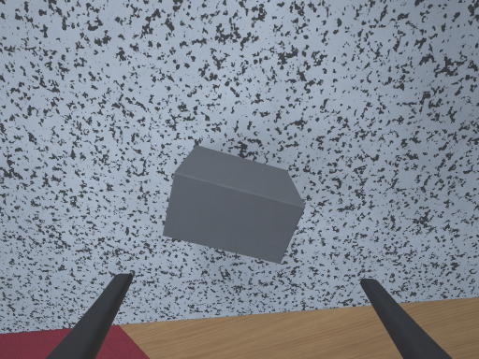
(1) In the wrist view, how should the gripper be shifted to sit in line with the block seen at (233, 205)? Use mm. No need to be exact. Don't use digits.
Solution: Six millimetres left / seventeen millimetres up
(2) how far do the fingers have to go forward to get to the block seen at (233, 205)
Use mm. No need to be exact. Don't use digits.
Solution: Thirty-two millimetres
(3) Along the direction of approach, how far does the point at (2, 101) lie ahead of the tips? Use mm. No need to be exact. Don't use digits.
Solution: Ninety-six millimetres
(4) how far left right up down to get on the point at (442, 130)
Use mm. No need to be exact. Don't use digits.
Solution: One hundred thirty-seven millimetres right / forty-four millimetres up
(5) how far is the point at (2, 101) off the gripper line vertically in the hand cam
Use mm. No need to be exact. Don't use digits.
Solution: Sixty-three millimetres up
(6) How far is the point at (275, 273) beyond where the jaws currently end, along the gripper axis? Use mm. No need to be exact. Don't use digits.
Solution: Eighty-five millimetres
